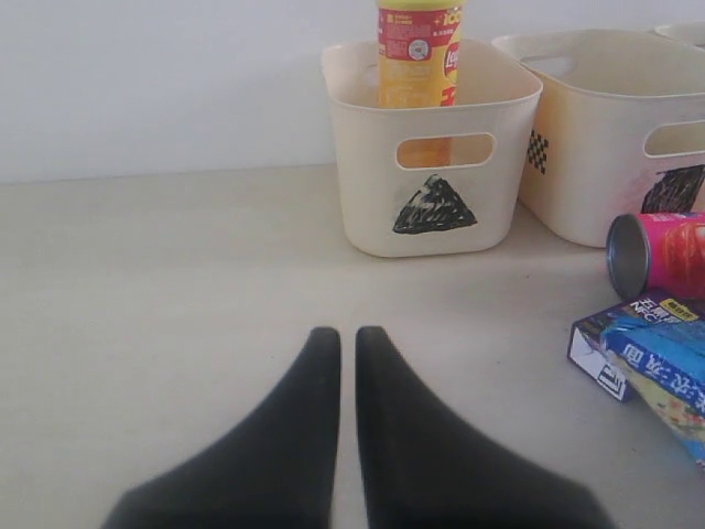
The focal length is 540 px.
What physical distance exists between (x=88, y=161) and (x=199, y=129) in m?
0.140

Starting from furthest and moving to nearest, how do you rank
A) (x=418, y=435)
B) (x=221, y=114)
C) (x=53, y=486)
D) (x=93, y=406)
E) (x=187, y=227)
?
(x=221, y=114) > (x=187, y=227) > (x=93, y=406) > (x=53, y=486) > (x=418, y=435)

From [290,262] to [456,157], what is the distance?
0.179 m

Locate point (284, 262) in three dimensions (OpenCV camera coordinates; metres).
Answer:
(-0.060, 0.021, 0.495)

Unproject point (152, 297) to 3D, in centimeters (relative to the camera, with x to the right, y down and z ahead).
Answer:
(-16.5, 4.8, 45.6)

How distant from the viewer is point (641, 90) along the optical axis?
57.9cm

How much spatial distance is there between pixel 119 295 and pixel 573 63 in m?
0.538

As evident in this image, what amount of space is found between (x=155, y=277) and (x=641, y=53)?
539 mm

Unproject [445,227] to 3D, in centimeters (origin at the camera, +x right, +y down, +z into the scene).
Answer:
(8.3, -1.1, 47.2)

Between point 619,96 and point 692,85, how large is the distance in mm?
181

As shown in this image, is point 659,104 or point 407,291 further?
point 407,291

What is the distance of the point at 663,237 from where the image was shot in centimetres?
39.3

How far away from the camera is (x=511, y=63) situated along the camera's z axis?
517 mm

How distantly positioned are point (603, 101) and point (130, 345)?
39.6cm

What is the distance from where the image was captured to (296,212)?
57.7 cm

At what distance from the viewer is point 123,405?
1.176 ft

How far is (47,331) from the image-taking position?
42.1 cm

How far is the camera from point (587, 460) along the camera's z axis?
1.040 feet

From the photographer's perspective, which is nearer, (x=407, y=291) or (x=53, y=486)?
(x=53, y=486)

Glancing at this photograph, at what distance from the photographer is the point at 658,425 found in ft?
1.103

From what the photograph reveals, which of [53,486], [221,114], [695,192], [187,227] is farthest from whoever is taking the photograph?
[221,114]

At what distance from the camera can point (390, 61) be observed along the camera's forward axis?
43.5cm

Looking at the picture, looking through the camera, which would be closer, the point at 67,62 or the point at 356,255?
the point at 356,255
